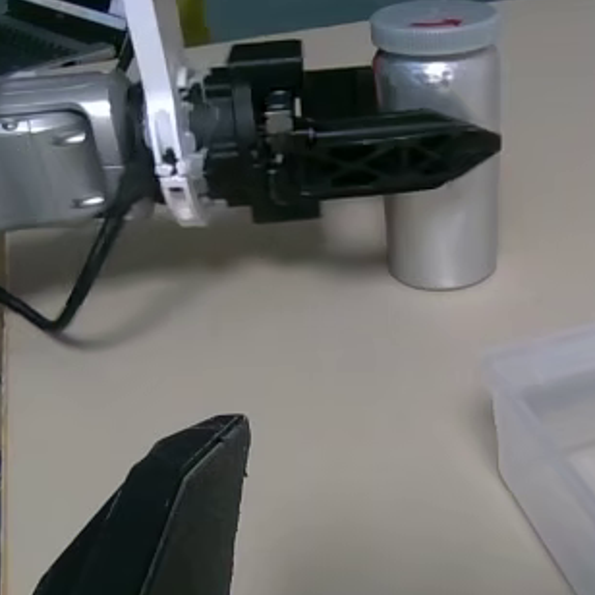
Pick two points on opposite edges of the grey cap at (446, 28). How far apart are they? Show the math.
Physical size ~ 5.1 cm
Opposite edges: (371, 28), (499, 28)
Size in the image = 499 - 371 = 128 px
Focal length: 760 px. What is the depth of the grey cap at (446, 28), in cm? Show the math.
Depth = focal length * physical size / size in the image = 760 * 5.1 / 128 = 30.3 cm
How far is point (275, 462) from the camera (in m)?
0.271
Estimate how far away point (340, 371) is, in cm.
31.2
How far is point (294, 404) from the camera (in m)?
0.296
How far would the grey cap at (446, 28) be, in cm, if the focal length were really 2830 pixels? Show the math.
Depth = focal length * physical size / size in the image = 2830 * 5.1 / 128 = 112.8 cm
